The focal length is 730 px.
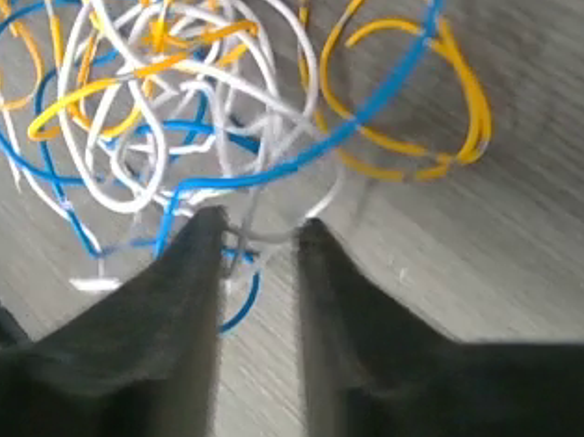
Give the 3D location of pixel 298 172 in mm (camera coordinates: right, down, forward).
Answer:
(1, -11, 175)

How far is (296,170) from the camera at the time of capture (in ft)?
0.555

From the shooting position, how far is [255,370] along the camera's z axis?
226mm

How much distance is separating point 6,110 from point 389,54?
182 mm

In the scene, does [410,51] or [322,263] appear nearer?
[322,263]

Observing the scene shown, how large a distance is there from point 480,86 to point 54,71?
154 mm

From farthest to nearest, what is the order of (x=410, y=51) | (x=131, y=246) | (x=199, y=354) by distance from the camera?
(x=131, y=246) → (x=410, y=51) → (x=199, y=354)

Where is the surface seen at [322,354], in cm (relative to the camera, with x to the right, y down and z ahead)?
(0.3, 1.4, 7.9)

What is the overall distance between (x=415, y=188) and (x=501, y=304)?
29 millimetres

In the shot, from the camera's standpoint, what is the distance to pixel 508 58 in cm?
12.5

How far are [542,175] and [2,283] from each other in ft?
0.958

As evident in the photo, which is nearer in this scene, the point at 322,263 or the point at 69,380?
the point at 69,380

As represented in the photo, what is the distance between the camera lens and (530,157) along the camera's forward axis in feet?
0.430

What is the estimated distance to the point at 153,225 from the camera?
0.767 feet

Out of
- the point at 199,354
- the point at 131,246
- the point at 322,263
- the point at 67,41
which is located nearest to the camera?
the point at 199,354

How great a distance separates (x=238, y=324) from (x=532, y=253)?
0.344ft

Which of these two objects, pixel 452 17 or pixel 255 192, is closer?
pixel 452 17

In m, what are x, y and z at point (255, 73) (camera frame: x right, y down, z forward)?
(-0.009, -0.035, 0.172)

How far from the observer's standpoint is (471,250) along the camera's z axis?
0.149m

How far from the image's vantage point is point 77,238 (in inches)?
10.81

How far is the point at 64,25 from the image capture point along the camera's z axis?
0.721 ft

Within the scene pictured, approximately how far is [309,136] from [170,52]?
0.045 metres

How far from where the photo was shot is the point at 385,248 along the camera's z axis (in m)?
0.166
